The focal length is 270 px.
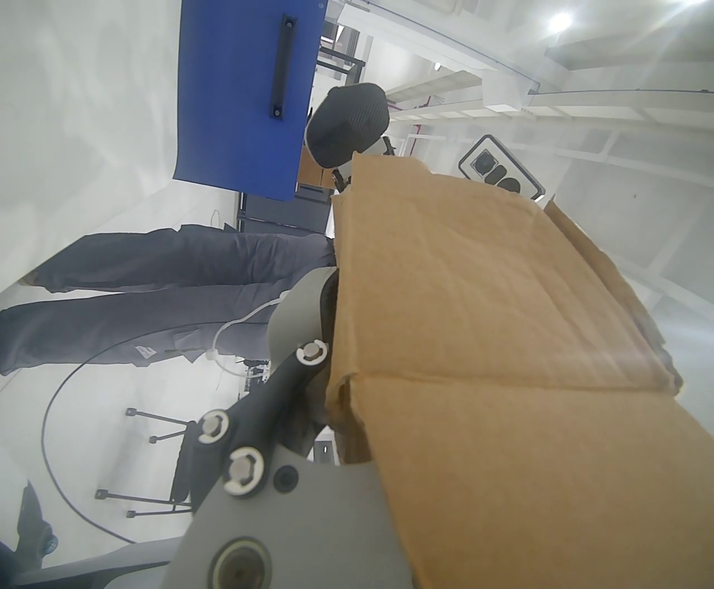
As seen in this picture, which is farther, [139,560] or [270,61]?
[270,61]

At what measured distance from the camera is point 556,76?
155.12 inches

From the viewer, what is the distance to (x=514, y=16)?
3615 mm

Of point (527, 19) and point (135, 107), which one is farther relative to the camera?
point (527, 19)

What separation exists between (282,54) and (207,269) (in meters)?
0.568

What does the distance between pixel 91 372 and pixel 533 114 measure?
20.507 ft

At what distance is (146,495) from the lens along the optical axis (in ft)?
6.251

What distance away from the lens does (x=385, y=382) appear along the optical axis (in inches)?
2.45

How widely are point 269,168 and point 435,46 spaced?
16.738 feet

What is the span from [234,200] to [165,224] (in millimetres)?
2254

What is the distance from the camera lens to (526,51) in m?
3.869

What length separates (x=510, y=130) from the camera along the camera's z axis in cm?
459.7

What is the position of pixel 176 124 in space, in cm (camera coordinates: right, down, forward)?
(-23.4, -23.3, 35.2)

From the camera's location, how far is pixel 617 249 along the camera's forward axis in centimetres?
343.9

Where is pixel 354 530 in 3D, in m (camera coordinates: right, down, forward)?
(0.001, 0.046, 0.050)

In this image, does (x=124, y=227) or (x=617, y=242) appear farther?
(x=617, y=242)

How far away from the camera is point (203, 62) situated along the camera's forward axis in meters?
0.376
